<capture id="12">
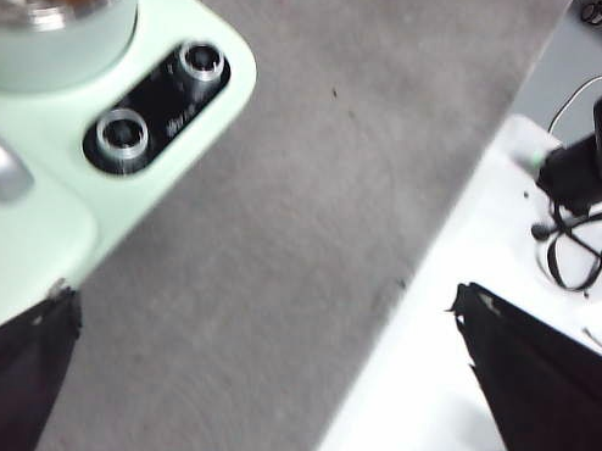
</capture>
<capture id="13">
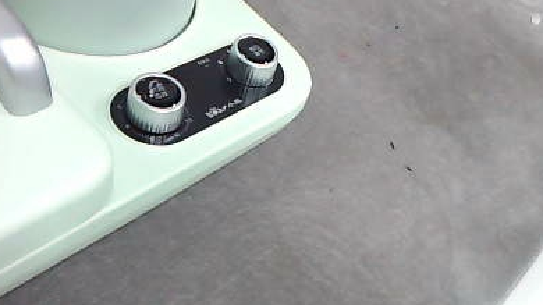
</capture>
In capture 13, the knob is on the left.
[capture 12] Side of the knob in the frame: left.
